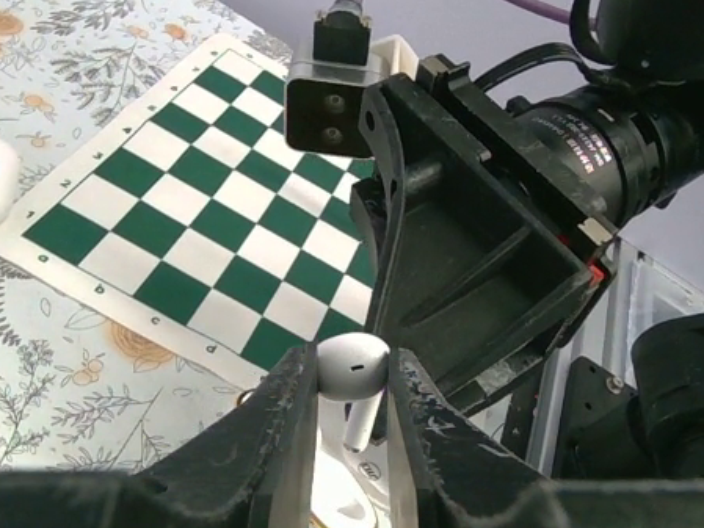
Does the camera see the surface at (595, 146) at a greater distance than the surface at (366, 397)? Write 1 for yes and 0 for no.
1
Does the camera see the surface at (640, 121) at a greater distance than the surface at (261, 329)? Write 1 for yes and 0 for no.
0
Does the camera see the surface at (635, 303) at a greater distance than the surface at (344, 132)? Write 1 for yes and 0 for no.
1
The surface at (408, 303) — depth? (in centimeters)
20.2 cm
